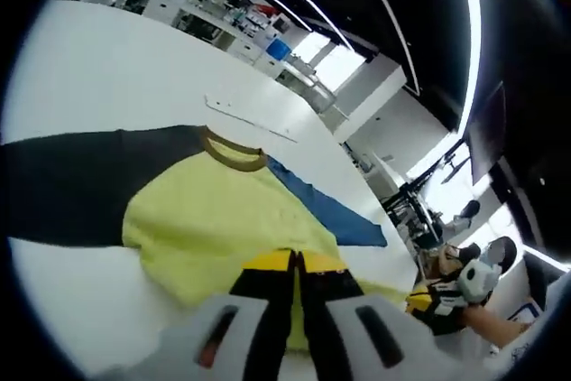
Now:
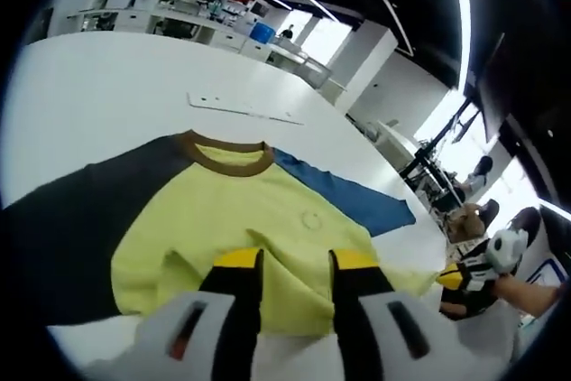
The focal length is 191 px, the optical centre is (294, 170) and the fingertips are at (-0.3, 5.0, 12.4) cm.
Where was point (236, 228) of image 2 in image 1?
[228, 210]
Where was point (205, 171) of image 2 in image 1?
[211, 159]
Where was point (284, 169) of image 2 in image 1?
[273, 173]
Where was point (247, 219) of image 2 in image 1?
[237, 202]
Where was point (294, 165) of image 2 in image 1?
[282, 172]
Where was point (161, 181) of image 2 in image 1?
[176, 158]
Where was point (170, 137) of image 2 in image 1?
[188, 127]
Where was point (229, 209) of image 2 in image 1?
[225, 190]
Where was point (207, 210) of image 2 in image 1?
[207, 187]
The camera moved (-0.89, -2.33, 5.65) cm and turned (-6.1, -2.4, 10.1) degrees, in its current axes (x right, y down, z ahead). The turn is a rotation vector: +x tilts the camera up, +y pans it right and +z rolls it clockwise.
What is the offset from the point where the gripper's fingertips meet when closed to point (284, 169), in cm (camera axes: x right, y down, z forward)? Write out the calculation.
Same point in image 1: (273, 173)
Lens distortion: small
Without the rotation = (273, 173) rotated by (6.1, 2.4, -10.1) degrees = (280, 156)
Parallax in y = 156 - 169 = -13 px
Pixels from centre = 156 - 170 = -14 px
Depth = (focal length × move down - pixels from centre × move ahead) / parallax = (191 × (-2.33) - (-14) × 5.65) / (-13) = (-445.03 - (-79.1)) / (-13) = -365.93 / (-13) = 28.1 cm
Right of the camera = (x - centre x) × depth / focal length = (284 - 294) × 28.1 / 191 = -1.5 cm
Down from the camera = (y - centre y) × depth / focal length = (169 - 170) × 28.1 / 191 = -0.1 cm
From the fingertips = (right, down, depth) - fingertips = (-1.5, -0.1, 28.1) - (-0.3, 5.0, 12.4) = (-1.2, -5.1, 15.7) cm
If I closed now, would that point be between the fingertips? no
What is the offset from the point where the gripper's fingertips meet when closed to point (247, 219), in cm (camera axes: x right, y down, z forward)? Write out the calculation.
Same point in image 1: (237, 202)
Lens distortion: small
Without the rotation = (237, 202) rotated by (6.1, 2.4, -10.1) degrees = (251, 190)
Parallax in y = 190 - 219 = -29 px
Pixels from centre = 190 - 170 = 20 px
Depth = (focal length × move down - pixels from centre × move ahead) / parallax = (191 × (-2.33) - 20 × 5.65) / (-29) = (-445.03 - 113) / (-29) = -558.03 / (-29) = 19.2 cm
Right of the camera ≈ -4.9 cm
Down from the camera ≈ 5.2 cm
From the fingertips = (right, down, depth) - fingertips = (-4.9, 5.2, 19.2) - (-0.3, 5.0, 12.4) = (-4.6, 0.2, 6.8) cm
If I closed now, would that point be between the fingertips? no
